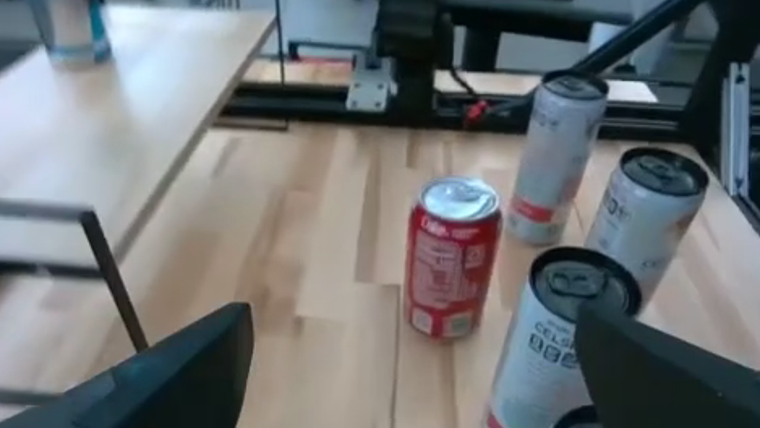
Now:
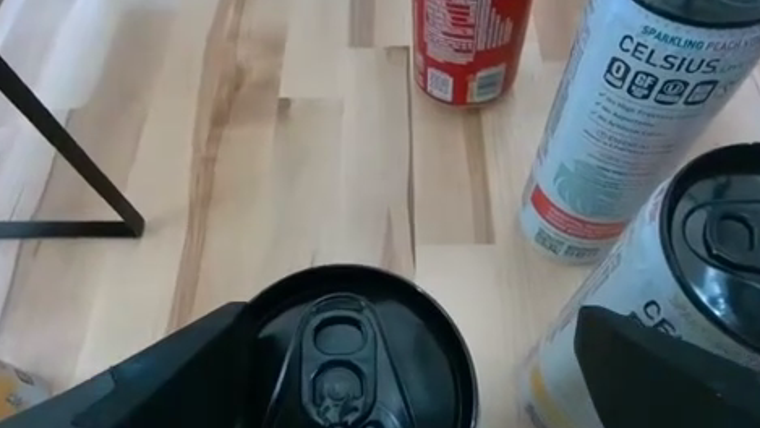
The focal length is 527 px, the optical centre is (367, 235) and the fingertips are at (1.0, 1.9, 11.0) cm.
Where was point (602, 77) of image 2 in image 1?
[527, 344]
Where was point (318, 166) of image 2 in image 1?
[321, 375]
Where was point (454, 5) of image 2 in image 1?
[435, 271]
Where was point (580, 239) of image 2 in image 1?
out of view
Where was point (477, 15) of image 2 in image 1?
[451, 278]
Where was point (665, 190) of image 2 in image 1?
out of view
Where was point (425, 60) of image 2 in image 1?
[412, 303]
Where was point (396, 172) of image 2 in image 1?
[383, 385]
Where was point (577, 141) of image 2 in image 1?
[515, 385]
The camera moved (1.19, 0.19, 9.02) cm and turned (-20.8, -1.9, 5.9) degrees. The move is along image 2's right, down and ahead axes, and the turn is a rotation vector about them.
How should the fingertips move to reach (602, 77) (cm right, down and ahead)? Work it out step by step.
Match in image 1: (527, 344)
Lens distortion: small
Without the rotation = (527, 344) rotated by (20.8, 1.9, -5.9) degrees = (546, 133)
Disparity in x = 546 − 602 = -56 px
Pixels from centre = 546 − 367 = 179 px
Depth = (focal length × move right − pixels from centre × move ahead) ÷ disparity = (527 × 1.19 − 179 × 9.02) ÷ (-56) = (627.13 − 1614.58) ÷ (-56) = -987.45 ÷ (-56) = 17.6 cm
Right of the camera = (x − centre x) × depth ÷ focal length = (602 − 367) × 17.6 ÷ 527 = 7.8 cm
Down from the camera = (y − centre y) × depth ÷ focal length = (77 − 235) × 17.6 ÷ 527 = -5.3 cm
From the fingertips = (right, down, depth) − fingertips = (7.8, -5.3, 17.6) − (1.0, 1.9, 11.0) = (6.8, -7.2, 6.6) cm
Between the fingers? no
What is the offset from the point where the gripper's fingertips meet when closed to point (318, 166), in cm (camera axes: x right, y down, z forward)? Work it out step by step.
Match in image 1: (321, 375)
Lens distortion: small
Without the rotation = (321, 375) rotated by (20.8, 1.9, -5.9) degrees = (344, 184)
Disparity in x = 344 − 318 = 26 px
Pixels from centre = 344 − 367 = -23 px
Depth = (focal length × move right − pixels from centre × move ahead) ÷ disparity = (527 × 1.19 − (-23) × 9.02) ÷ 26 = (627.13 − (-207.46)) ÷ 26 = 834.59 ÷ 26 = 32.1 cm
Right of the camera = (x − centre x) × depth ÷ focal length = (318 − 367) × 32.1 ÷ 527 = -3.0 cm
Down from the camera = (y − centre y) × depth ÷ focal length = (166 − 235) × 32.1 ÷ 527 = -4.2 cm
From the fingertips = (right, down, depth) − fingertips = (-3.0, -4.2, 32.1) − (1.0, 1.9, 11.0) = (-4.0, -6.1, 21.1) cm
Between the fingers? no
